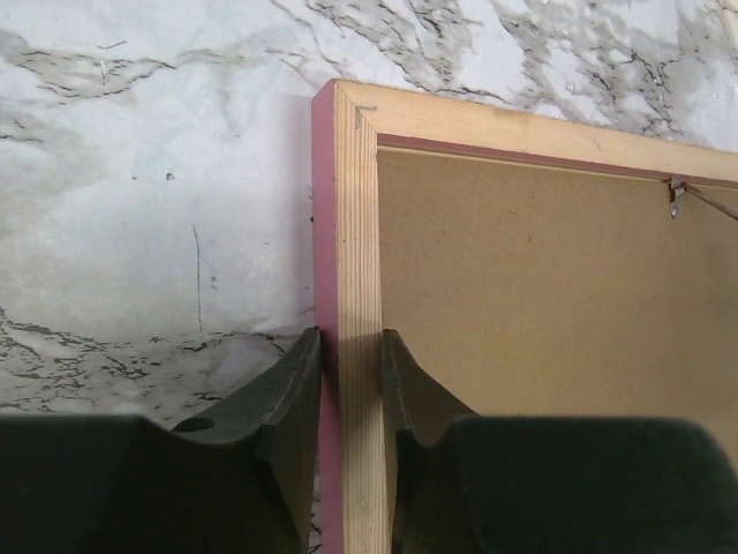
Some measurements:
For the fingertips to be even with the thin metal rod, the arm must advance 106 millimetres.
The off-center distance of the thin metal rod from the gripper centerline is 173 millimetres right.
